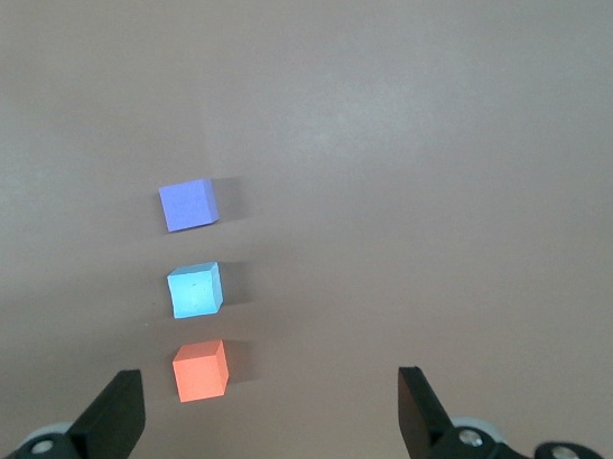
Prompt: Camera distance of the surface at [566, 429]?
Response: roughly 69.1cm

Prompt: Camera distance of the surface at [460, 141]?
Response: roughly 62.7cm

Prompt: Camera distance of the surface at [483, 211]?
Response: roughly 64.1cm

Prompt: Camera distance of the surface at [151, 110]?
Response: roughly 60.9cm

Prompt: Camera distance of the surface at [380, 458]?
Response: roughly 69.0cm

